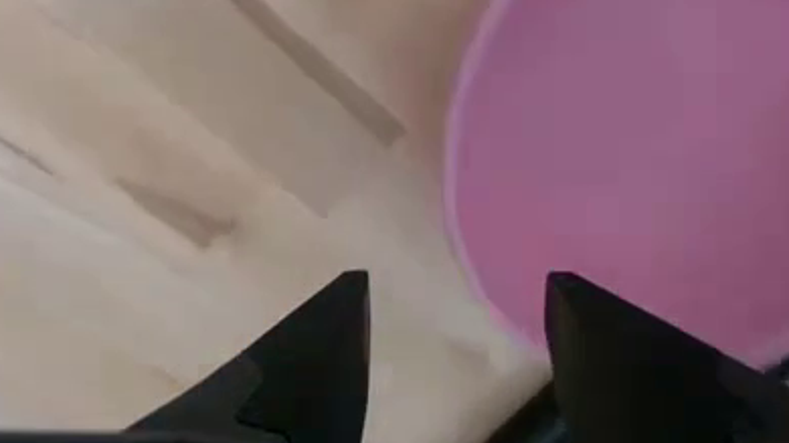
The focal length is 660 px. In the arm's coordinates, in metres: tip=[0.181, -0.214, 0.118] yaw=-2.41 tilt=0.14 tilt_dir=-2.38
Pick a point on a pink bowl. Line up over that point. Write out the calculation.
Pink bowl: at (717, 79)
Where the gripper would land: (376, 113)
Gap right in the image ≈ 0.106 m
Gap up in the image ≈ 0.015 m
Image right, in the arm's axes = (cos(yaw), sin(yaw)) = (cos(-2.41), sin(-2.41)) = (-0.744, -0.668)
Image up, in the arm's axes = (-sin(yaw), cos(yaw)) = (0.668, -0.744)
Move = gap right × image right + gap up × image up = 0.106 × (-0.744, -0.668) + 0.015 × (0.668, -0.744) = (-0.069, -0.082) m
Goal = tip + move = (0.181, -0.214) + (-0.069, -0.082) = (0.112, -0.296) m
Length of the move = √((-0.069)² + (-0.082)²) = 0.107 m
Lined up already (within 0.02 m)? 0.107 ≥ 0.02, so no
